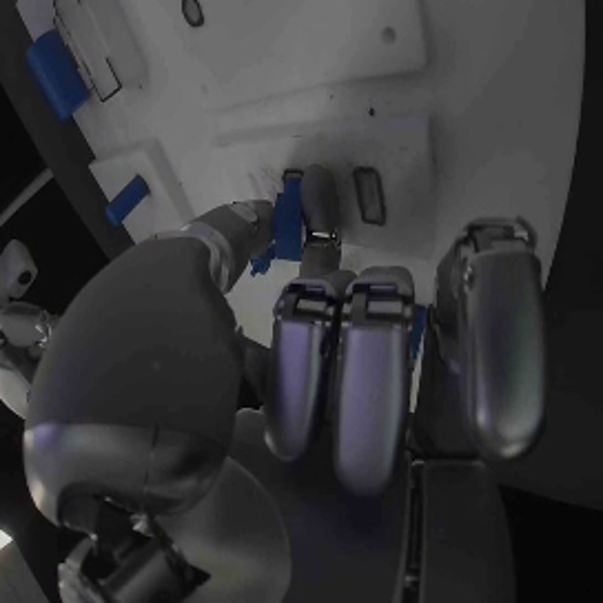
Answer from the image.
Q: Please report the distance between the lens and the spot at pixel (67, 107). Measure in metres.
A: 0.178m
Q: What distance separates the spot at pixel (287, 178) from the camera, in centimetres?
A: 14.1cm
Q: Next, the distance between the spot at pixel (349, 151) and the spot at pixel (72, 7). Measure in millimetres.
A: 177mm
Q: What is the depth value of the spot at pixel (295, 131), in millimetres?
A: 123mm
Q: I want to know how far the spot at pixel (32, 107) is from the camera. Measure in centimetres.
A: 32.9cm
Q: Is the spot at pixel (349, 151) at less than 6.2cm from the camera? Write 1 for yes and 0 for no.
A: 0
